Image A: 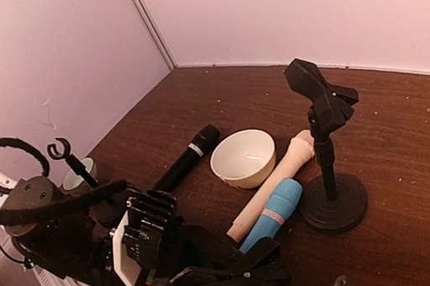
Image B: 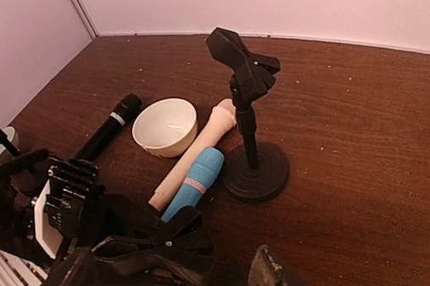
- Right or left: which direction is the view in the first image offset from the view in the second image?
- left
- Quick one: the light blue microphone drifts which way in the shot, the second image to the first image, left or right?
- right
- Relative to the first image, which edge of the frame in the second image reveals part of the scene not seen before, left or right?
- right
